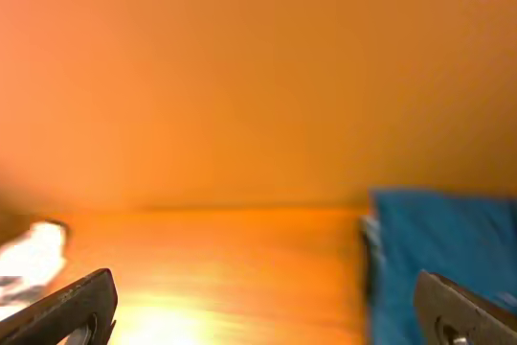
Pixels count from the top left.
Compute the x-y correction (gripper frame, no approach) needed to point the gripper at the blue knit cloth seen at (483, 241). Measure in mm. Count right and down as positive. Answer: 255, 160
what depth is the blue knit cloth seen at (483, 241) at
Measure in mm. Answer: 373
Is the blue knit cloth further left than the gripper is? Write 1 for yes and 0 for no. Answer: 0
